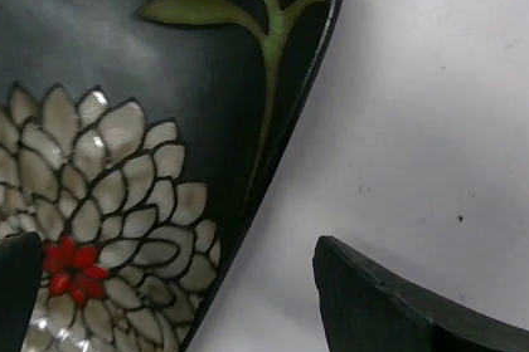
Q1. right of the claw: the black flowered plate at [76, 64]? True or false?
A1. False.

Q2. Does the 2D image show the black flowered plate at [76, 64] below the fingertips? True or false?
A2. False.

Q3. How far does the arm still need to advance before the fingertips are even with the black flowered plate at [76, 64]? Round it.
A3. Measured along the approach axis, the fingertips are short of the black flowered plate at [76, 64] by 6 centimeters.

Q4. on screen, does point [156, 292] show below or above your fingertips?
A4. Point [156, 292] appears below the fingertips in the image.

